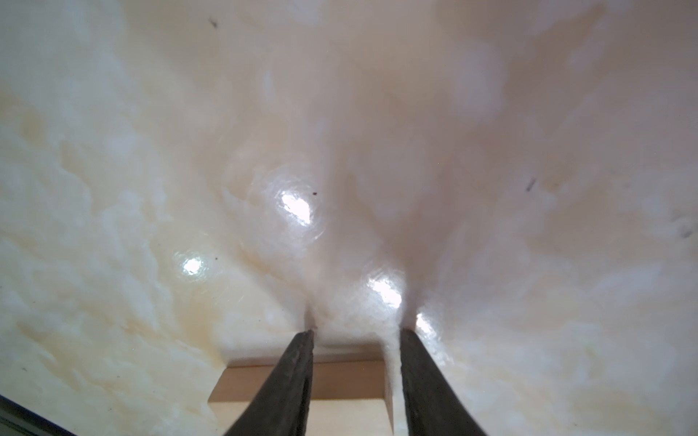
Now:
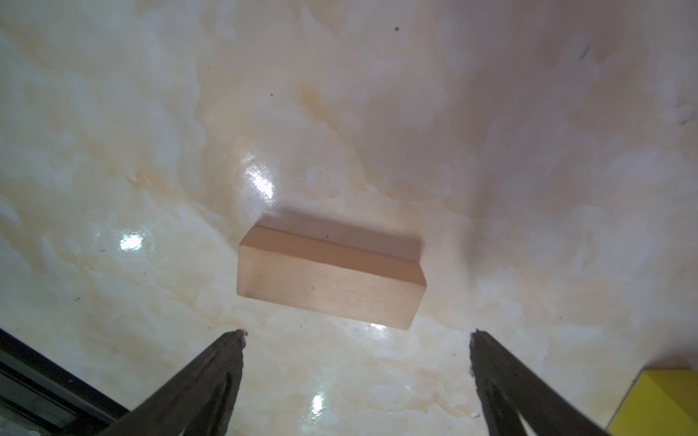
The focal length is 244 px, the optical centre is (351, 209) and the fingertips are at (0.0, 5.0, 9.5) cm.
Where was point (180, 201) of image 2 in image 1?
[165, 340]
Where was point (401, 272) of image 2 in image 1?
[365, 386]
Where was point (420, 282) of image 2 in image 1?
[381, 395]
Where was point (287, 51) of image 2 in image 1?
[219, 224]
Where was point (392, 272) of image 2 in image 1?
[357, 389]
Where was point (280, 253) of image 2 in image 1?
[248, 401]
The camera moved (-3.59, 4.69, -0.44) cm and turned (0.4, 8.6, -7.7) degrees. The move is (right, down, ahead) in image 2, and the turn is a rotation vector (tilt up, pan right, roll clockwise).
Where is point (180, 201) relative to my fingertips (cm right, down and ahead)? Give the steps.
In image 1: (165, 340)
Lens distortion: small
With the camera's turn undone = (165, 340) rotated by (-0.4, -8.6, 7.7) degrees = (78, 329)
Parallax in y = 329 - 201 = 128 px
Pixels from centre = 329 - 209 = 120 px
Depth = (focal length · move down - pixels from centre · move ahead) / parallax = (244 · 4.69 - 120 · (-0.44)) / 128 = (1144.36 - (-52.8)) / 128 = 1197.16 / 128 = 9.4 cm
Right of the camera = (x - centre x) · depth / focal length = (180 - 351) · 9.4 / 244 = -6.6 cm
Down from the camera = (y - centre y) · depth / focal length = (201 - 209) · 9.4 / 244 = -0.3 cm
From the fingertips = (right, down, depth) - fingertips = (-6.6, -0.3, 9.4) - (0.0, 5.0, 9.5) = (-6.6, -5.3, -0.1) cm
If I closed now, would that point be between the fingertips? no
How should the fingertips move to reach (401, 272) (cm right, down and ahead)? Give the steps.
In image 1: (365, 386)
Lens distortion: small
With the camera's turn undone = (365, 386) rotated by (-0.4, -8.6, 7.7) degrees = (304, 388)
Parallax in y = 388 - 272 = 116 px
Pixels from centre = 388 - 209 = 179 px
Depth = (focal length · move down - pixels from centre · move ahead) / parallax = (244 · 4.69 - 179 · (-0.44)) / 116 = (1144.36 - (-78.76)) / 116 = 1223.12 / 116 = 10.5 cm
Right of the camera = (x - centre x) · depth / focal length = (401 - 351) · 10.5 / 244 = 2.2 cm
Down from the camera = (y - centre y) · depth / focal length = (272 - 209) · 10.5 / 244 = 2.7 cm
From the fingertips = (right, down, depth) - fingertips = (2.2, 2.7, 10.5) - (0.0, 5.0, 9.5) = (2.2, -2.3, 1.0) cm
If I closed now, would that point be between the fingertips? no
